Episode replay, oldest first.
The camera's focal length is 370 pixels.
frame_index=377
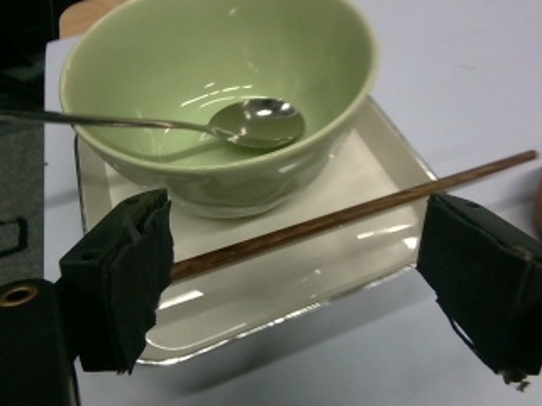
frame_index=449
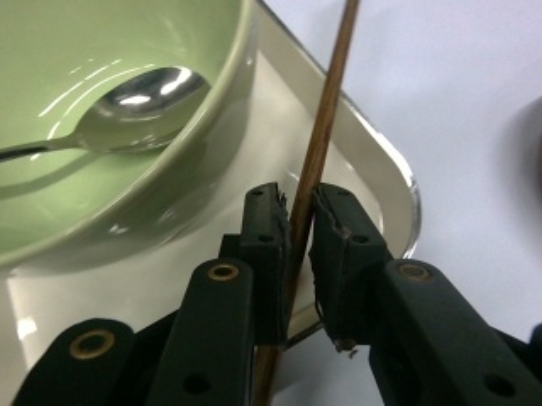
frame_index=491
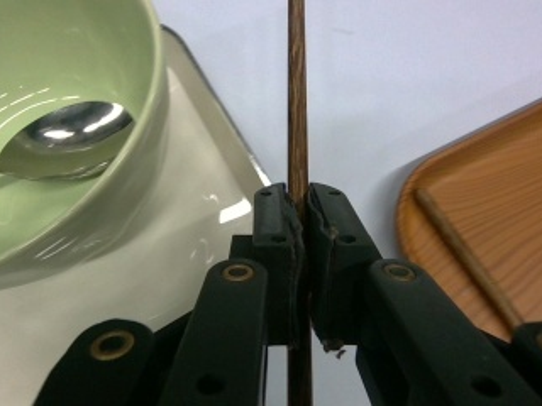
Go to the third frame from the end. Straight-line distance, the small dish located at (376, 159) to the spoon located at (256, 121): 6.4 centimetres.
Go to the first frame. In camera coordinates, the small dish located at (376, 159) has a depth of 18.8 centimetres.
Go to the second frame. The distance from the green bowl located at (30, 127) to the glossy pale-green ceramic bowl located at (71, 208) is 3.6 centimetres.
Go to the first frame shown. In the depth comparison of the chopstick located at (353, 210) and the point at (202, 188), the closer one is the point at (202, 188).
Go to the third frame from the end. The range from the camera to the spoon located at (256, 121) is 17.9 centimetres.
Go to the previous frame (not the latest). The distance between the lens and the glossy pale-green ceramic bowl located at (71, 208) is 13.7 centimetres.
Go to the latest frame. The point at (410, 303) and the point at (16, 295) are 14.6 centimetres apart.
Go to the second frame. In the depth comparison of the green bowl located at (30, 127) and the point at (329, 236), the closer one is the point at (329, 236).
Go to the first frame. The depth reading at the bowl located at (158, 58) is 18.1 centimetres.
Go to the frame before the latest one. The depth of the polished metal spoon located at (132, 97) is 12.9 centimetres.
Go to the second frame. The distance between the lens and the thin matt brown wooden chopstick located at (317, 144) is 12.6 centimetres.
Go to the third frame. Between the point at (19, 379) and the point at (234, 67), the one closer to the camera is the point at (19, 379).
